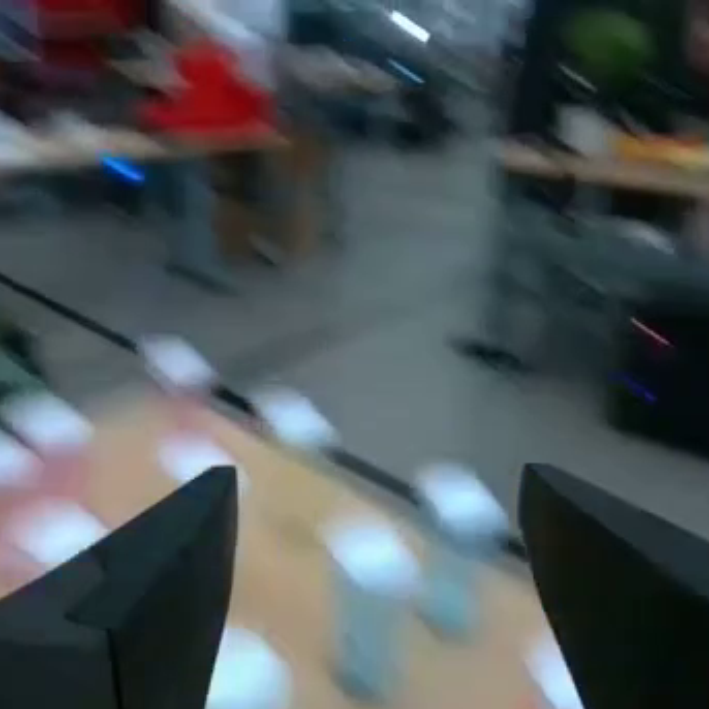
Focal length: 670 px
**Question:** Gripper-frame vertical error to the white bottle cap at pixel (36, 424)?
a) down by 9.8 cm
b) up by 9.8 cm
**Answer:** a

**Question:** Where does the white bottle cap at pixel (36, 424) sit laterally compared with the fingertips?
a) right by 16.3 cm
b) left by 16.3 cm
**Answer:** b

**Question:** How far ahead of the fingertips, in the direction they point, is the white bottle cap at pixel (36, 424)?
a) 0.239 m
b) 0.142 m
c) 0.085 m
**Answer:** a

